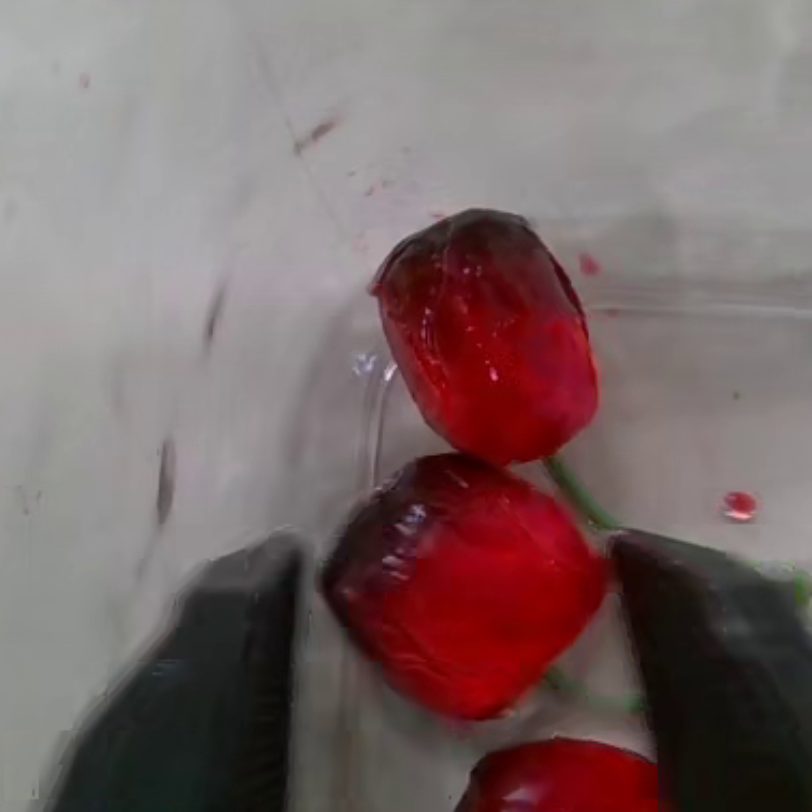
Width of the cherries at (462,581) please. Answer in cm.
2.8 cm

Work out how far the cherries at (462,581) is from the camera's viewpoint. Answer in cm.
9.1 cm

